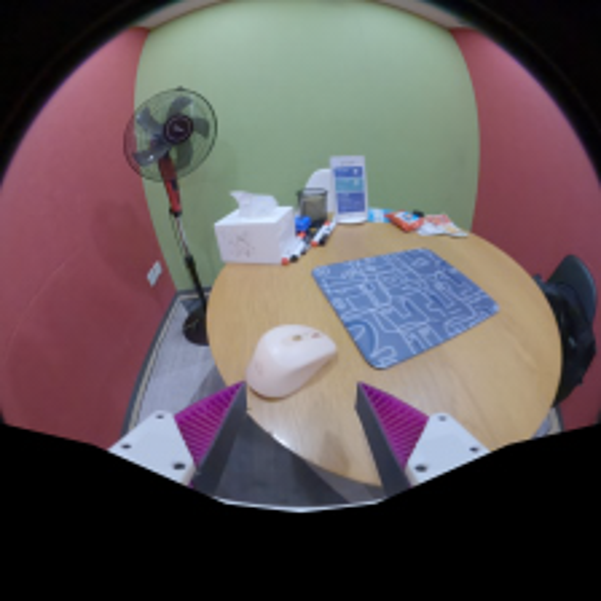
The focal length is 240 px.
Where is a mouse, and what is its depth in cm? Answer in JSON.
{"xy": [291, 360], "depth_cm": 24.1}
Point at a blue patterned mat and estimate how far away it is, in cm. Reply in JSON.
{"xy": [403, 296], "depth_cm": 36.3}
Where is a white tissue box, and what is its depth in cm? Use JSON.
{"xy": [253, 229], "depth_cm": 44.3}
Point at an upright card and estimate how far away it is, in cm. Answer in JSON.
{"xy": [350, 183], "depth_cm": 58.5}
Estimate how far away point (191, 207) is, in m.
1.29
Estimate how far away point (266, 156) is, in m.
1.17
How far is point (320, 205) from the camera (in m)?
0.60
